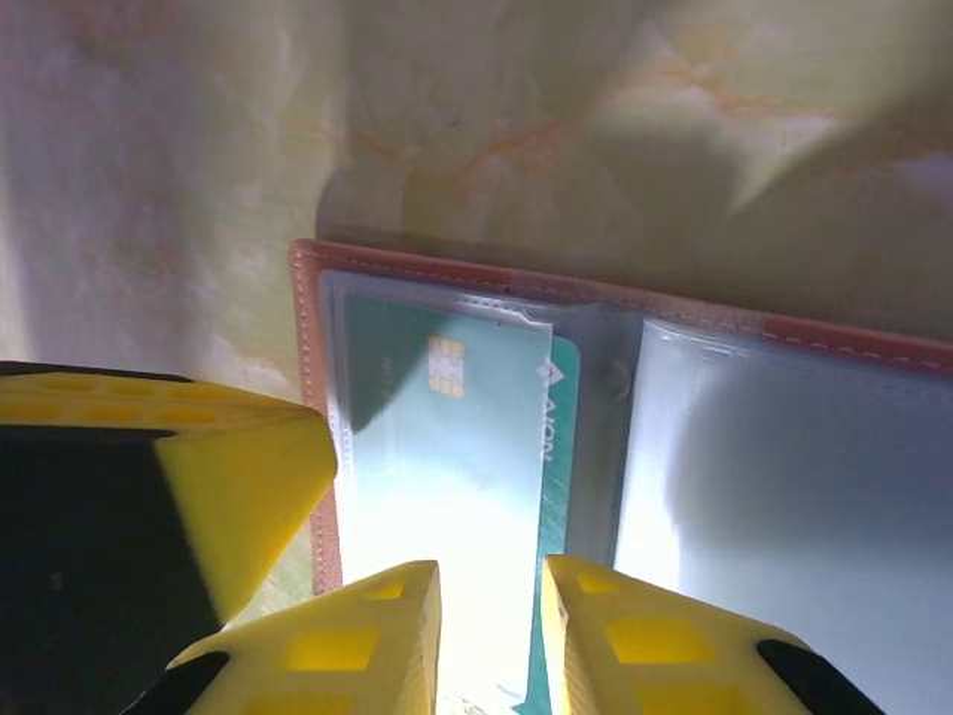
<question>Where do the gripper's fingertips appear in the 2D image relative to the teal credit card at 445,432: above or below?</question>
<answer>below</answer>
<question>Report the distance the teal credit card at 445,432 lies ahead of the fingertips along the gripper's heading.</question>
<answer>about 3.1 cm</answer>
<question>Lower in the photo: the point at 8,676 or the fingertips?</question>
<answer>the point at 8,676</answer>
